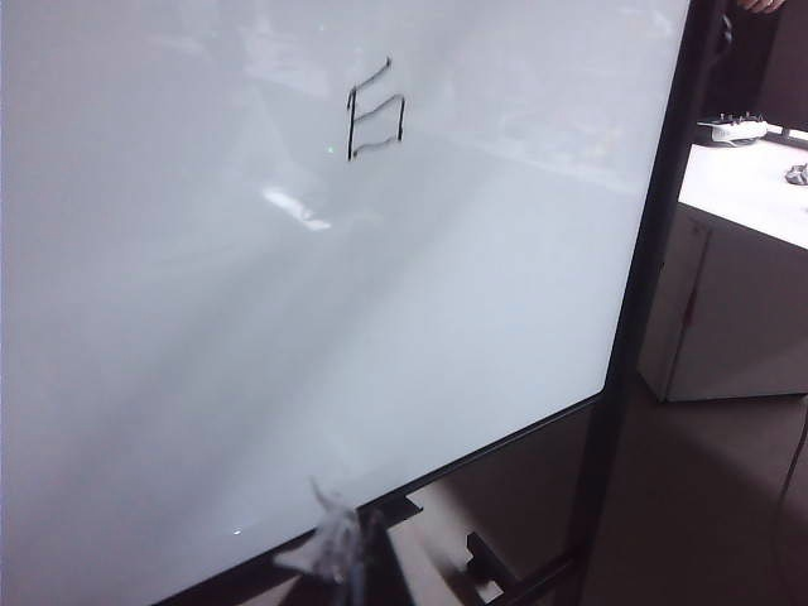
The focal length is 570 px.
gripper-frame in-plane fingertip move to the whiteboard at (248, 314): Left: 118 millimeters, down: 135 millimeters.
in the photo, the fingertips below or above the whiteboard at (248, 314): Below.
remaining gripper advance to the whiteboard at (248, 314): 305 millimeters.
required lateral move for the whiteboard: Left.
